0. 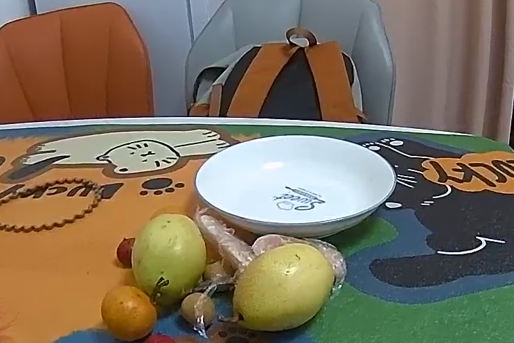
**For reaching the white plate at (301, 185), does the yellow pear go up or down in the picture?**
up

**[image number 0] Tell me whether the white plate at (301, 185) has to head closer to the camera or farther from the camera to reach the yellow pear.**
closer

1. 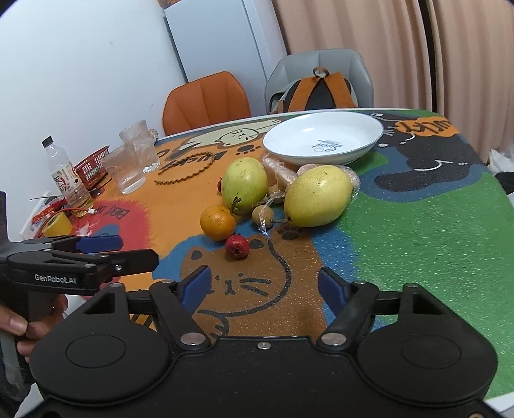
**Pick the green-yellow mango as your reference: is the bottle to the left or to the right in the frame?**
left

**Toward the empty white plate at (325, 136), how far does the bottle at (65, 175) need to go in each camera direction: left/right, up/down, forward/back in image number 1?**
60 centimeters right / 5 centimeters up / 0 centimeters back

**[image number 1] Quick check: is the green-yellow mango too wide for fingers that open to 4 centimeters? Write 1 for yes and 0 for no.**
1

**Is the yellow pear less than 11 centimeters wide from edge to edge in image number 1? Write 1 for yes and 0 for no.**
1

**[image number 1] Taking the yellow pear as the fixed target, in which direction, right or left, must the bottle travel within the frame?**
right

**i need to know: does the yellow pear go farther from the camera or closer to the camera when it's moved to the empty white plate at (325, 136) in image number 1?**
farther

